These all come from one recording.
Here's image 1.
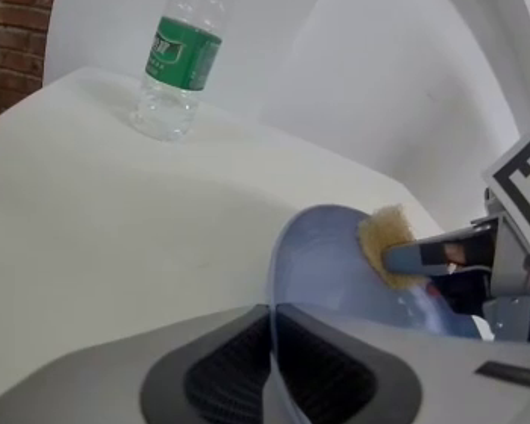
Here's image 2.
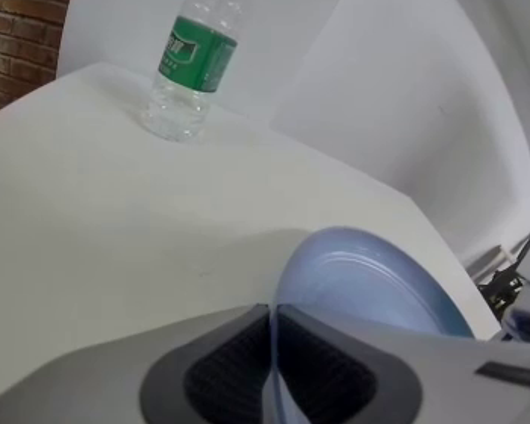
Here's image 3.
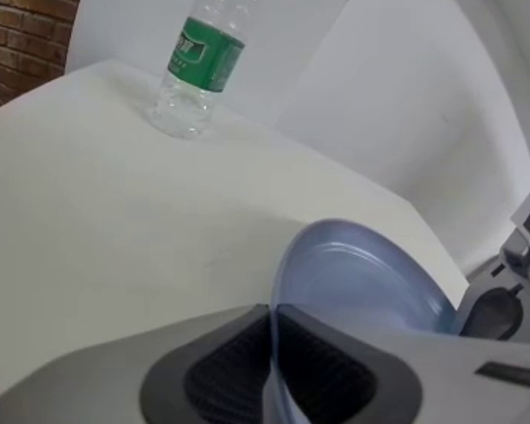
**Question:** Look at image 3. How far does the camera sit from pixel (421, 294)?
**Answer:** Roughly 20.0 centimeters.

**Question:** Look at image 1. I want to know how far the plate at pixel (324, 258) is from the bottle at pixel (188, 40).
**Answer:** It comes to 22.5 centimeters.

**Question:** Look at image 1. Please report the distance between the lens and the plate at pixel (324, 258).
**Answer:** Approximately 18.6 centimeters.

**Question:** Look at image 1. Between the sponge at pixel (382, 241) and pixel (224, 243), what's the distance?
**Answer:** Approximately 14.8 centimeters.

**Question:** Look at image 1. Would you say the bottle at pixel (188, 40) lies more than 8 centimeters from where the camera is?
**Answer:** yes

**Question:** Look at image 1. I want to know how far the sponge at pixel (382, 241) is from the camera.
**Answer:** Approximately 20.8 centimeters.

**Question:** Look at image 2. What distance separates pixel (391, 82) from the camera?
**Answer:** It's about 55.4 centimeters away.

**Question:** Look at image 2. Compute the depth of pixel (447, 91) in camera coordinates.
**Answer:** Roughly 58.5 centimeters.

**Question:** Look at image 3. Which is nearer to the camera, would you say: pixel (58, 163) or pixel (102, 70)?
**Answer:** Pixel (58, 163) is nearer the lens.

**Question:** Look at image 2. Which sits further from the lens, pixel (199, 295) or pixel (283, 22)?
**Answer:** Pixel (283, 22) lies farther out.

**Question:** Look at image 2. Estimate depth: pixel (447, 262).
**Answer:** 42.5 centimeters.

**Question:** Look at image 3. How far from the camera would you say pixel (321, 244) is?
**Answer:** 17.9 centimeters.

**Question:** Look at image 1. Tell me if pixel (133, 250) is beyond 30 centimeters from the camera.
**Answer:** no

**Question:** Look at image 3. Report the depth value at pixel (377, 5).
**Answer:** 40.7 centimeters.

